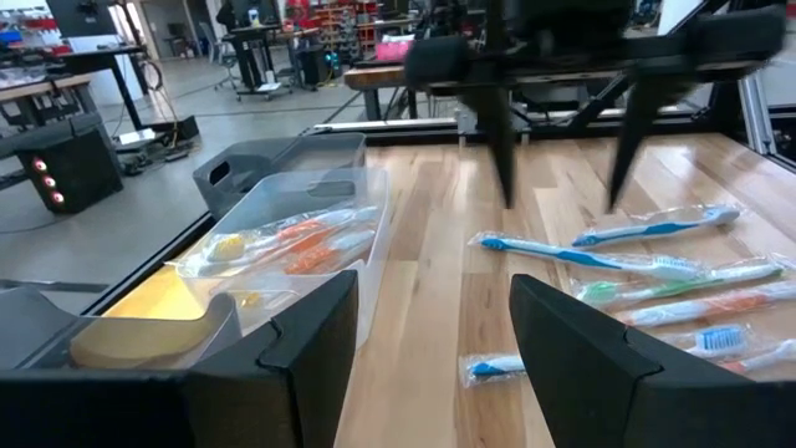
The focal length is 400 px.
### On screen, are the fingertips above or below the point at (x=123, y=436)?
above

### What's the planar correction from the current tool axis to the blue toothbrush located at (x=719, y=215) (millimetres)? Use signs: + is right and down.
323, 76

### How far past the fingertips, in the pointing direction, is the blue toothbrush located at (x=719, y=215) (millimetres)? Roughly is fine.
303

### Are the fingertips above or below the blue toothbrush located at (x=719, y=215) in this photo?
below

